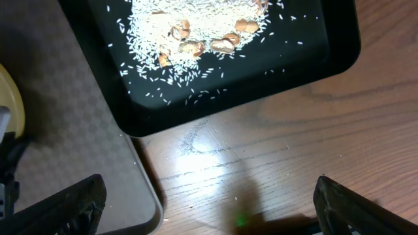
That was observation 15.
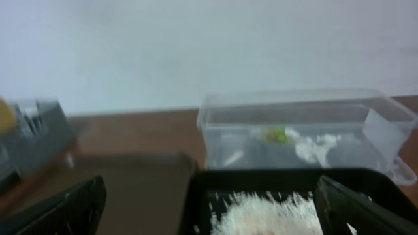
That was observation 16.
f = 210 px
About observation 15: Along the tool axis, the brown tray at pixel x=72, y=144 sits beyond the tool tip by 0.179 metres.
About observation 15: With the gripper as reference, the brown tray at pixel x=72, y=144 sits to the left.
